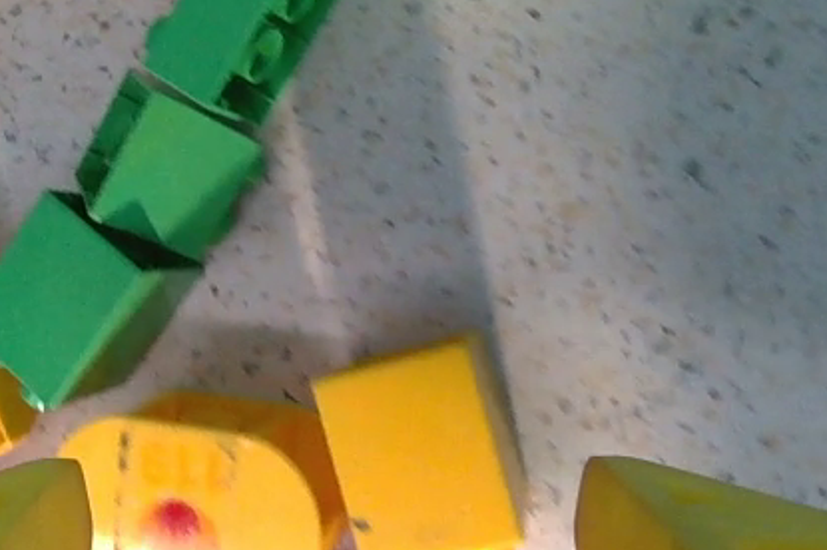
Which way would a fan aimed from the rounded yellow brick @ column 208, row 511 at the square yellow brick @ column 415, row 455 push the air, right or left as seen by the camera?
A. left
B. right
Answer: B
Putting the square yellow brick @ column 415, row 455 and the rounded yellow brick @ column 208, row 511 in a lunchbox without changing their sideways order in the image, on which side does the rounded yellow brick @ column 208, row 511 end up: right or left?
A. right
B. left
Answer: B
